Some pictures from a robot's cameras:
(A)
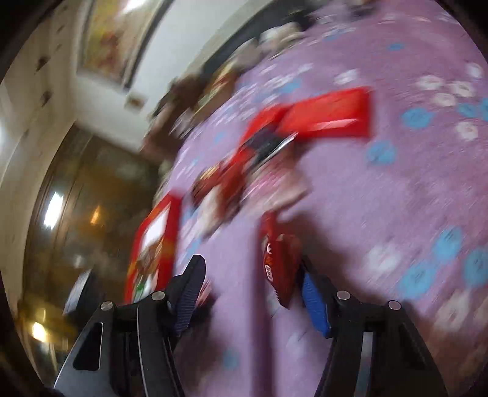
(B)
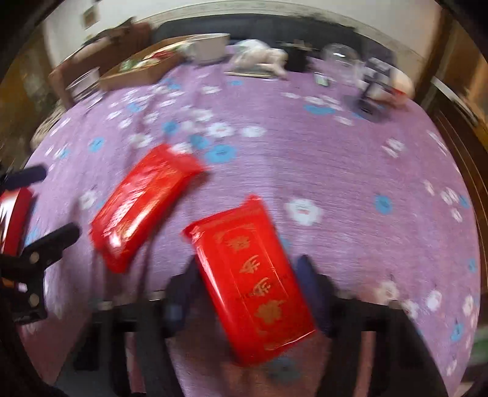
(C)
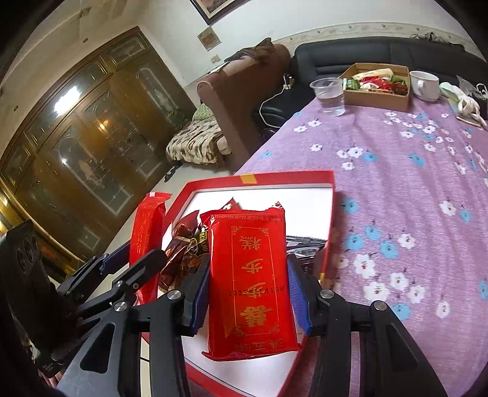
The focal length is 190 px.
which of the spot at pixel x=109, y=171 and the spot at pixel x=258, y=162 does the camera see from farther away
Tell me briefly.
That's the spot at pixel x=109, y=171.
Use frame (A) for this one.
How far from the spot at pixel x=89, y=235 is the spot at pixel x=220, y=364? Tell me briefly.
That's roughly 332.6 centimetres.
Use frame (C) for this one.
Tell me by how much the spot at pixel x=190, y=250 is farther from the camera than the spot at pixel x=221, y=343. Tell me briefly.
The gap is 11.9 centimetres.
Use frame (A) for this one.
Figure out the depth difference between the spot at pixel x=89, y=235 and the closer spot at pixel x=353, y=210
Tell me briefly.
211.2 centimetres more distance.
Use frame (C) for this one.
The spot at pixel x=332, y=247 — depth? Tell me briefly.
Its depth is about 18.6 centimetres.
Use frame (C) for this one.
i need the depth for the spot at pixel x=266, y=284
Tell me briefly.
Close to 10.3 centimetres.
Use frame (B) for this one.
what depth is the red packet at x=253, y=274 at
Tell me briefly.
About 9.9 centimetres.
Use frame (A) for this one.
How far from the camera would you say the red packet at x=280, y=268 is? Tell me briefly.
10.0 centimetres.
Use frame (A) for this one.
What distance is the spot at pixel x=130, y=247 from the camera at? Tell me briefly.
270.7 centimetres, roughly.
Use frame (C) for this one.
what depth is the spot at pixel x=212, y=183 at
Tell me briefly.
The spot at pixel x=212, y=183 sits about 32.1 centimetres away.
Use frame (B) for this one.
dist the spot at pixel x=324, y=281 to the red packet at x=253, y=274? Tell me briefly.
Approximately 3.9 centimetres.
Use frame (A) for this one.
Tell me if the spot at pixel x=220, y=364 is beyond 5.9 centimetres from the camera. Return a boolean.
true
